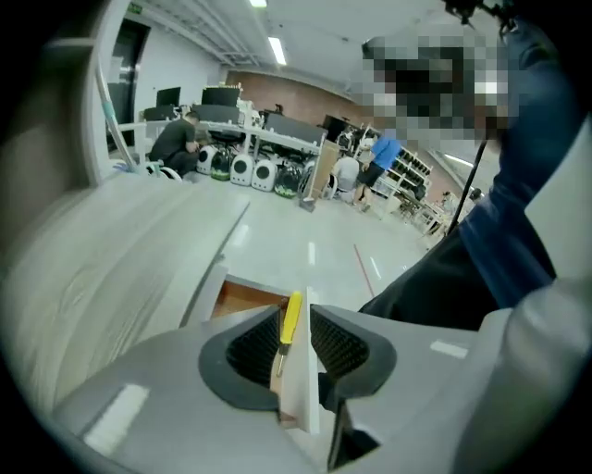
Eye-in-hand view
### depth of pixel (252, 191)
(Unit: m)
Estimated at 1.82 m.

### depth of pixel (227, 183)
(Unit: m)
Estimated at 1.78 m.

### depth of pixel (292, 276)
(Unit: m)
Estimated at 1.00 m.

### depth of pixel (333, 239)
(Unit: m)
Estimated at 1.51 m.

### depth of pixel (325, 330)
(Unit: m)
Estimated at 0.09 m.

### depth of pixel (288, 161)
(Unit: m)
Estimated at 2.90 m.

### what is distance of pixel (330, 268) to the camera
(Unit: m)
1.17 m or so.

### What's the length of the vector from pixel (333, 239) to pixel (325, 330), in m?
It comes to 1.48 m.

